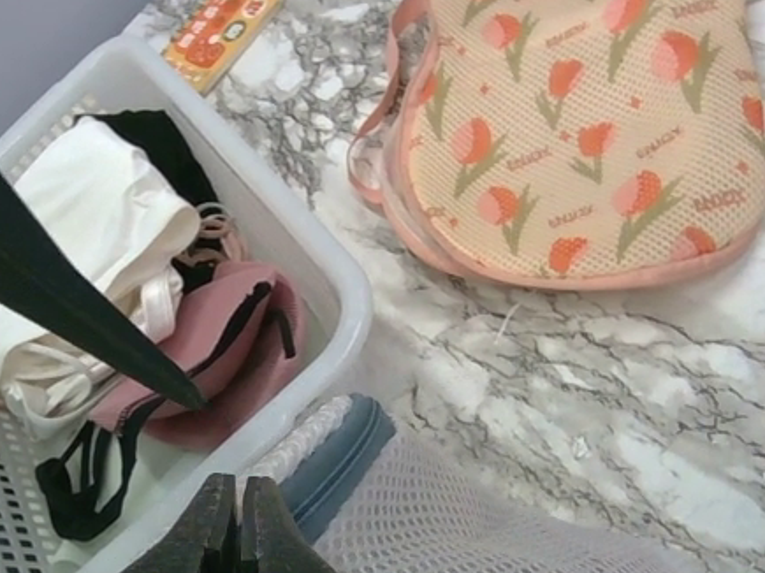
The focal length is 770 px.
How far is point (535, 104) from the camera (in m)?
0.413
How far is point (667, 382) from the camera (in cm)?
34.0
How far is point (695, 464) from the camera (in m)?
0.320
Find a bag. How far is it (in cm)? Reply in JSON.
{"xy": [567, 173], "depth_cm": 39.0}
